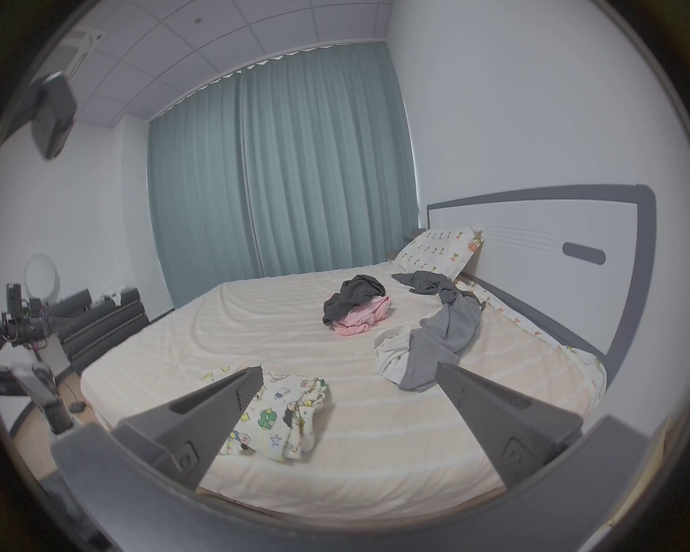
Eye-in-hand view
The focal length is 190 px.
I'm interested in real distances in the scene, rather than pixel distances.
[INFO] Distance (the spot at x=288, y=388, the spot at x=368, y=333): 33 cm.
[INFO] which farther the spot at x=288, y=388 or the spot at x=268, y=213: The spot at x=268, y=213.
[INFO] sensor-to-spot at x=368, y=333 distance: 62 cm.
